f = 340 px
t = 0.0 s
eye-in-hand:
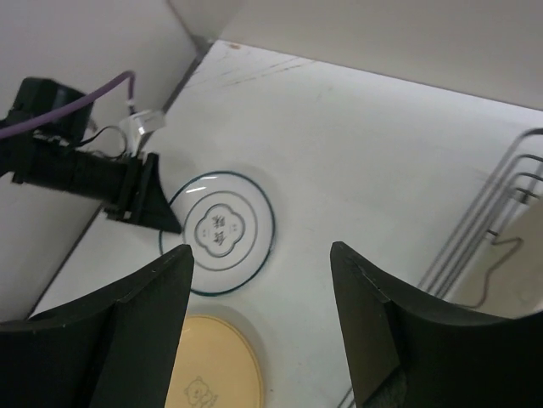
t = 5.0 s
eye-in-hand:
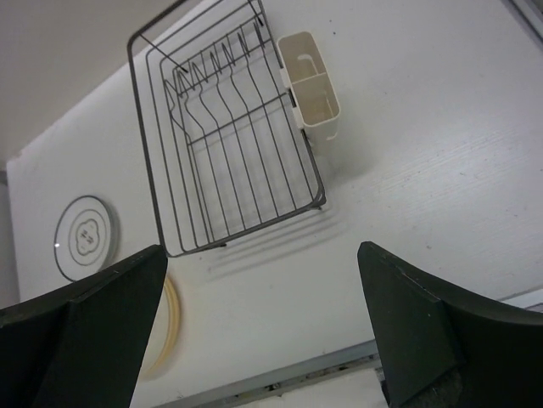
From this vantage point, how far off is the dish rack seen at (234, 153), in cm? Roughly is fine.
About 58 cm.
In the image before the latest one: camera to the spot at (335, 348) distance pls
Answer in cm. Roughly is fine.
About 41 cm.
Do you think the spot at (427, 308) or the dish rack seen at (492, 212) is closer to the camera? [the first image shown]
The spot at (427, 308).
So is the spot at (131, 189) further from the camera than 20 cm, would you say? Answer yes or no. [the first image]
Yes.
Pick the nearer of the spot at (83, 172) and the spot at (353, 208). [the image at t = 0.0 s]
The spot at (83, 172).
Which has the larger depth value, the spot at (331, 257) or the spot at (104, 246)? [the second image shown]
The spot at (104, 246).
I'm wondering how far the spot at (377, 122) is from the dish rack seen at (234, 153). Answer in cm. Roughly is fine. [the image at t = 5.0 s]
About 24 cm.
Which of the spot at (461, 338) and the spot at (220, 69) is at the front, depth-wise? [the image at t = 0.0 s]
The spot at (461, 338).
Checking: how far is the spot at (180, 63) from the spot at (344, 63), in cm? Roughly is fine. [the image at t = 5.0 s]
About 33 cm.
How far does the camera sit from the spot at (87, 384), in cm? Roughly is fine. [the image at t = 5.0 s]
About 9 cm.
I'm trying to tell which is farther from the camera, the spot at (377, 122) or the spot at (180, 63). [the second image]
The spot at (180, 63).
